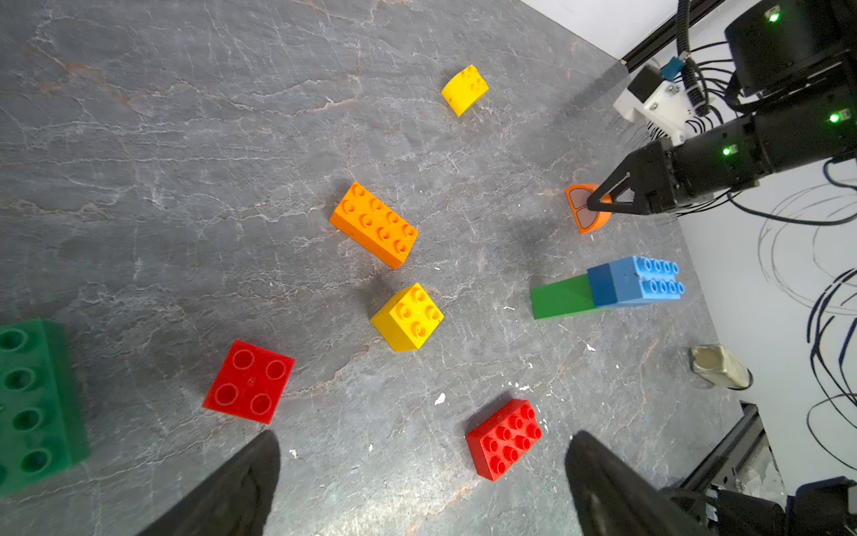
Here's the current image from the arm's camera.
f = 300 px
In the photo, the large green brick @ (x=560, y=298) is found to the right of the gripper.
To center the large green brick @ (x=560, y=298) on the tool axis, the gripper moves 13.4 cm to the right and 6.7 cm down.
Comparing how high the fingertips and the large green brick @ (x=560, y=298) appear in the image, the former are lower.
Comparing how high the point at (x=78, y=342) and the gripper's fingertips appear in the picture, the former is higher.
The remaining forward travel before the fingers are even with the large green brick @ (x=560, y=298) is 19.0 cm.
